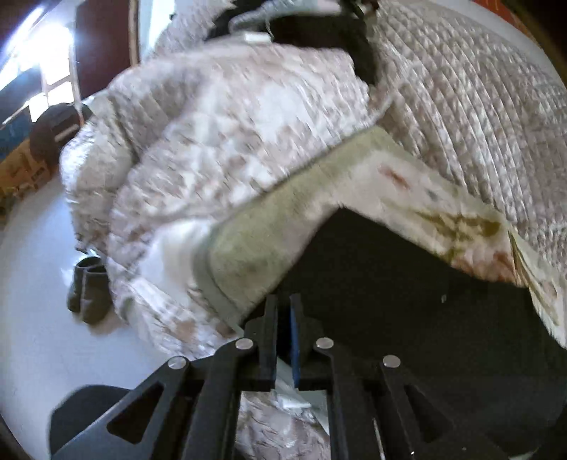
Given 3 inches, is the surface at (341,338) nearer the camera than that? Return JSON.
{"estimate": false}
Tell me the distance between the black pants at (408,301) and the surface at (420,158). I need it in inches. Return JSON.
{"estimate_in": 16.2}
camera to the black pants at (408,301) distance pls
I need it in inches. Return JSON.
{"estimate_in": 5.9}
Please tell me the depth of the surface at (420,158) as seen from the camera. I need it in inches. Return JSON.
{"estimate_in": 15.7}
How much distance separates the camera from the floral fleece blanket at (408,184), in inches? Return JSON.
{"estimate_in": 11.4}
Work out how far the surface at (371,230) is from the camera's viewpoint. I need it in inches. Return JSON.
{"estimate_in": 7.7}
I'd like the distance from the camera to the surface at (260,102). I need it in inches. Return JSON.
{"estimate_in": 7.4}
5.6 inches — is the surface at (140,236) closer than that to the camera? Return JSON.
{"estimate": false}
